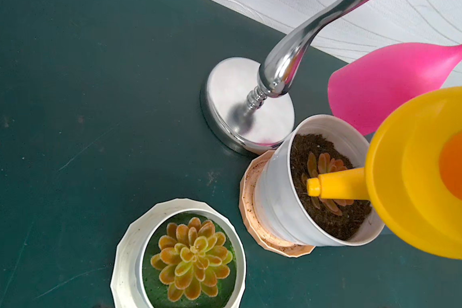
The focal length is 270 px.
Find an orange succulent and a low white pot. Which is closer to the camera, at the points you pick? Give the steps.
Orange succulent: pixel (193, 256), depth ≈ 21.2 cm
Low white pot: pixel (284, 218), depth ≈ 26.9 cm
Compare the depths: 21.2 < 26.9
Closer to the camera: orange succulent
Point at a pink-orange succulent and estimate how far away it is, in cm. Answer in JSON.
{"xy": [324, 164], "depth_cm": 28.3}
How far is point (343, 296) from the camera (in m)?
0.37
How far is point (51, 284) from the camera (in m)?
0.24
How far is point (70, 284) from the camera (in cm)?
24.3
